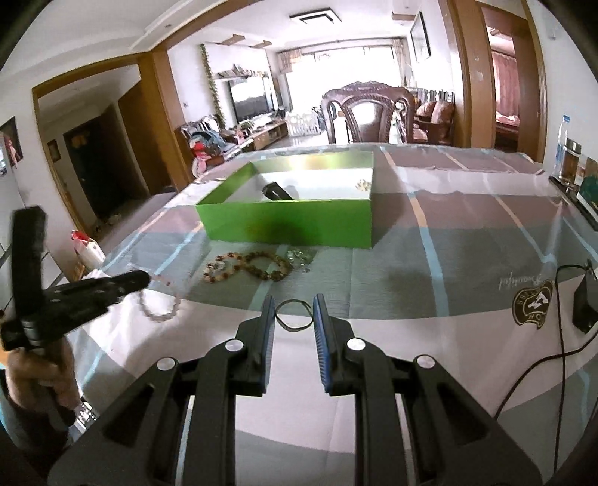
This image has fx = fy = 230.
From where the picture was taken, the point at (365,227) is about 277 mm away.
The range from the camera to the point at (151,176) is 3414 mm.
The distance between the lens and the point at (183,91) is 2682 mm.
